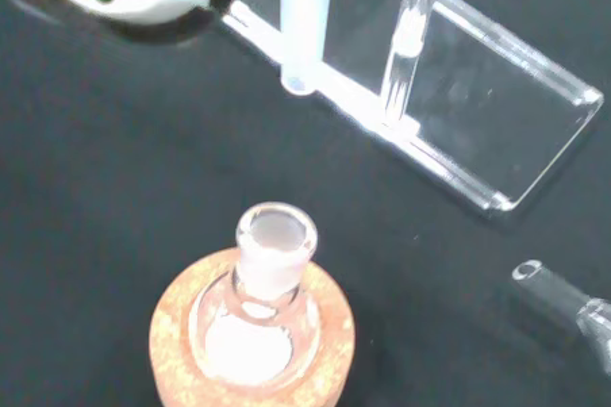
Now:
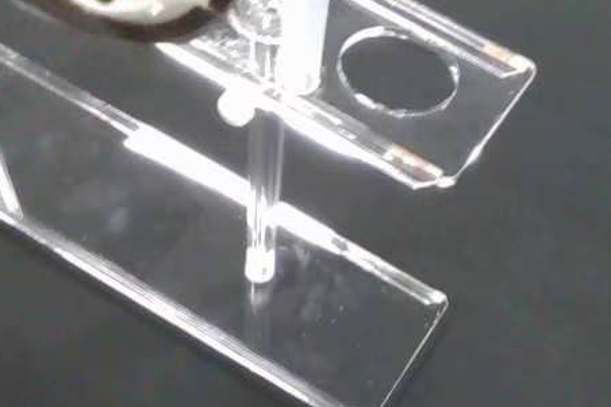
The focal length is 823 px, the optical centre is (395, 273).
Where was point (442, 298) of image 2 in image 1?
[596, 97]
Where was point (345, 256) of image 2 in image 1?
[494, 47]
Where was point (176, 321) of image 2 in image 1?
[318, 86]
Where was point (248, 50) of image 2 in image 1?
out of view
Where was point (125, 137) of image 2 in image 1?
out of view
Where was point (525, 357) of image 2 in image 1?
out of view
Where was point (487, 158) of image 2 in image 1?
out of view
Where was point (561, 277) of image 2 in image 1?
out of view
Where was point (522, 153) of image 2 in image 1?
out of view
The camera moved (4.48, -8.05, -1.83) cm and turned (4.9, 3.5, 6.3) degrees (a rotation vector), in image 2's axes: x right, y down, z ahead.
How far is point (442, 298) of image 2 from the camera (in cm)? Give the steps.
Same point in image 1: (596, 97)
Lens distortion: small
Corrected for the turn = (596, 97) rotated by (-4.9, -3.5, -6.3) degrees = (525, 153)
Parallax in y = 153 − 298 = -145 px
Pixels from centre = 153 − 273 = -120 px
Depth = (focal length × move down − pixels from centre × move ahead) / parallax = (823 × (-8.05) − (-120) × (-1.83)) / (-145) = (-6625.15 − 219.6) / (-145) = -6844.75 / (-145) = 47.2 cm
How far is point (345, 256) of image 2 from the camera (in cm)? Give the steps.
Same point in image 1: (494, 47)
Lens distortion: small
Corrected for the turn = (494, 47) rotated by (-4.9, -3.5, -6.3) degrees = (421, 115)
Parallax in y = 115 − 256 = -141 px
Pixels from centre = 115 − 273 = -158 px
Depth = (focal length × move down − pixels from centre × move ahead) / parallax = (823 × (-8.05) − (-158) × (-1.83)) / (-141) = (-6625.15 − 289.14) / (-141) = -6914.29 / (-141) = 49.0 cm
